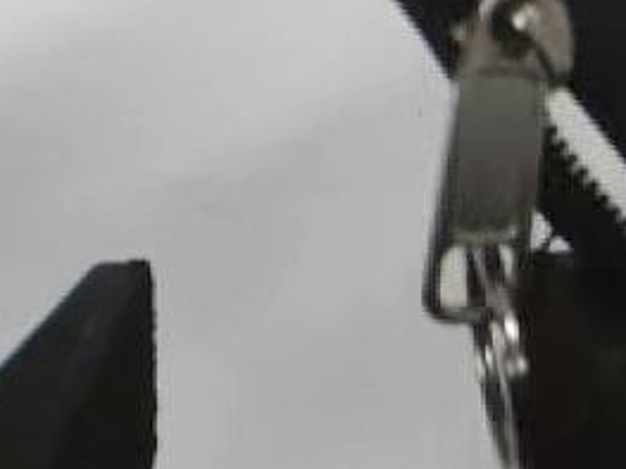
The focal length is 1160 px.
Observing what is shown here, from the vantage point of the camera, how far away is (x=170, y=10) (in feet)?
1.411

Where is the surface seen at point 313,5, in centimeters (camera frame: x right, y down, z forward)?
(0.0, -8.3, 42.0)

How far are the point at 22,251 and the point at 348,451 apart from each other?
0.423 feet

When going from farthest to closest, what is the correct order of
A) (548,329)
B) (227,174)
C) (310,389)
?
(227,174) → (310,389) → (548,329)

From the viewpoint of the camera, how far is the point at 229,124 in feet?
1.313

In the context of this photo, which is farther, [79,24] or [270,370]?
[79,24]

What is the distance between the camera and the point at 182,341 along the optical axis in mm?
364

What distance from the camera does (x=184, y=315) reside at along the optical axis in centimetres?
36.8

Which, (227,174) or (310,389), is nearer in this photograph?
(310,389)

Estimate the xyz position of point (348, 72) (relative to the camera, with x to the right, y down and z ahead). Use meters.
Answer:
(0.012, -0.056, 0.403)

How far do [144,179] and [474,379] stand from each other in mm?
131

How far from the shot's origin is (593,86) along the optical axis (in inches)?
4.46

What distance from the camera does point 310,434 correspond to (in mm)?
343

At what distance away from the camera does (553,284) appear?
0.111 meters

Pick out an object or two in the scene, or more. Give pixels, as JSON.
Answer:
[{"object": "zipper", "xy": [498, 141]}]

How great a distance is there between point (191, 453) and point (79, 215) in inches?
3.65

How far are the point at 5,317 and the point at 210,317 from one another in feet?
0.217

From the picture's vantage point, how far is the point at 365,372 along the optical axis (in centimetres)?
34.9
